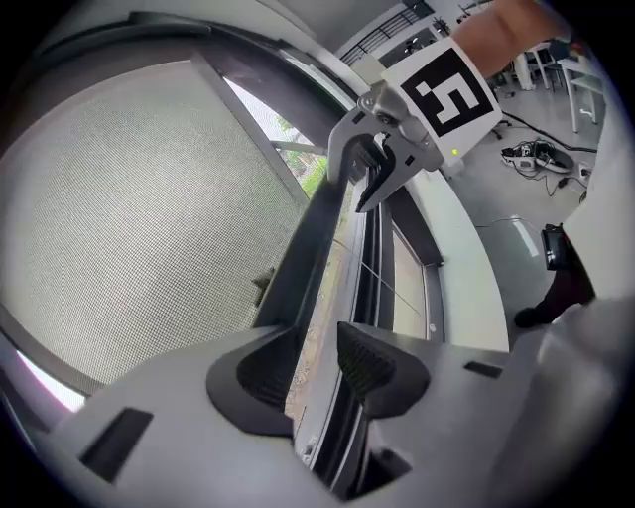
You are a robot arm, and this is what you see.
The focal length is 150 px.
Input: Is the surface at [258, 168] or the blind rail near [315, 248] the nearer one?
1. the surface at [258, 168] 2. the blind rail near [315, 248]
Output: 2
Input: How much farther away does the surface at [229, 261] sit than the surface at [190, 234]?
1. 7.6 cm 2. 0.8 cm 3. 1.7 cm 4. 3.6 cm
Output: 1
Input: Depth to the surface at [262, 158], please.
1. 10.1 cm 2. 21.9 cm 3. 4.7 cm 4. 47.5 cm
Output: 4
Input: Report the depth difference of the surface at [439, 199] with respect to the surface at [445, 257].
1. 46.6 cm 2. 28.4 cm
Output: 2
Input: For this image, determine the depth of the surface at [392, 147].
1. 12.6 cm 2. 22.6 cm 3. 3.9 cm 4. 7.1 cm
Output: 1
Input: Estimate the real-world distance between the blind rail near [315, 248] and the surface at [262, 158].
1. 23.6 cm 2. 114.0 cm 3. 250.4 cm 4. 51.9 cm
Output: 4
